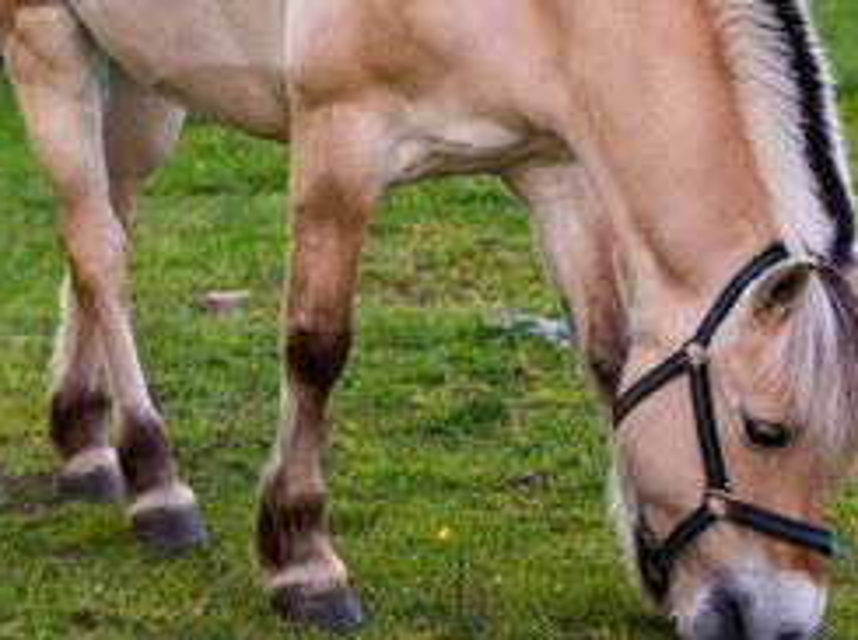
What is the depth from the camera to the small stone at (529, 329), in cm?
752.0
